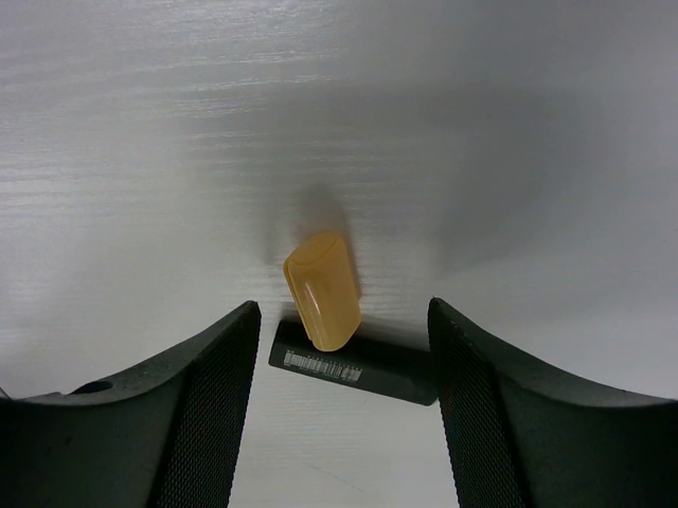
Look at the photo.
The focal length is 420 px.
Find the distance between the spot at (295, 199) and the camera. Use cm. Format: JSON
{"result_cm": 14.1}
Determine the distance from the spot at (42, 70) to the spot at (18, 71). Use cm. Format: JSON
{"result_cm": 0.7}
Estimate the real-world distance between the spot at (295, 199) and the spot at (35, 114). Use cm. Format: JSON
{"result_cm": 8.3}
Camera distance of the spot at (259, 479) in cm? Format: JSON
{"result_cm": 26.0}
